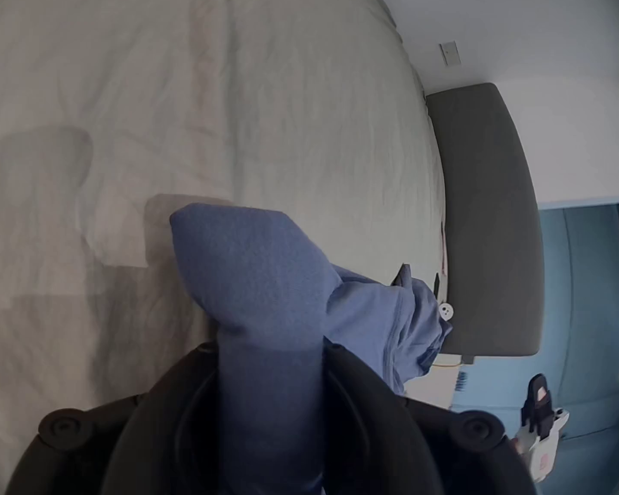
| farther of the spot at [314, 63] and the spot at [457, 91] | spot at [457, 91] |
| the spot at [109, 56]-the spot at [471, 117] closer to camera | spot at [109, 56] |
| the spot at [314, 63] to the spot at [457, 91] dist (metres) | 1.57 |
